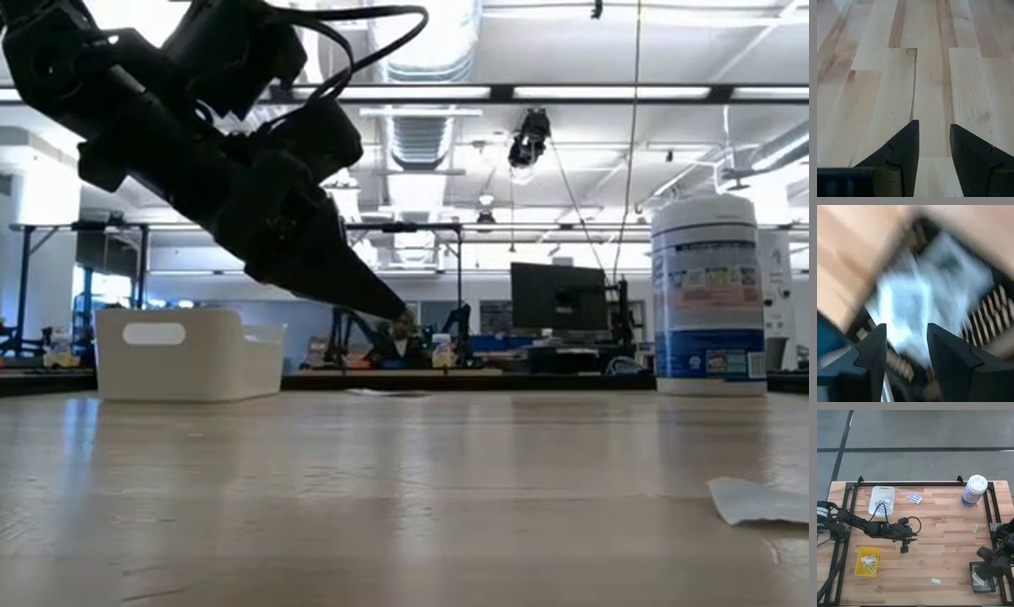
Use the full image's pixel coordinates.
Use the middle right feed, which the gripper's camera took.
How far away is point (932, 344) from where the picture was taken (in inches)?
3.85

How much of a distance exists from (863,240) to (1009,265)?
0.484 ft

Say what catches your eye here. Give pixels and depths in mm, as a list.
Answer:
- black tray (994,309): 171 mm

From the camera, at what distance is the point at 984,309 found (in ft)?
0.571

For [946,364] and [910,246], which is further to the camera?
[910,246]

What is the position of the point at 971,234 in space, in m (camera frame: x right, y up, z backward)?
(0.049, 0.062, -0.166)

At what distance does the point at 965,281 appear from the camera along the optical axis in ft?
0.562

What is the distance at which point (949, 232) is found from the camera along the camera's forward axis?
0.554 ft

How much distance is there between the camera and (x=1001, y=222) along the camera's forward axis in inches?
6.17

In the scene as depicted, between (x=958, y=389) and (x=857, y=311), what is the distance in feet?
0.556

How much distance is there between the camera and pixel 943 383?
8.6cm

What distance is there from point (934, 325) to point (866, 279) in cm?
13.8

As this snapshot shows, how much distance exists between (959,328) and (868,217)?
143mm

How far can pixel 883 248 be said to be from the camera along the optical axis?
7.55 inches

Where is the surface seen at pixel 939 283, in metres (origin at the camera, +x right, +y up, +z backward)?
(0.020, 0.017, -0.160)

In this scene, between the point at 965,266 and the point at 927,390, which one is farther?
the point at 927,390

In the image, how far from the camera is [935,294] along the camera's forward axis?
15.8cm

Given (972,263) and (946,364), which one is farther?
(972,263)
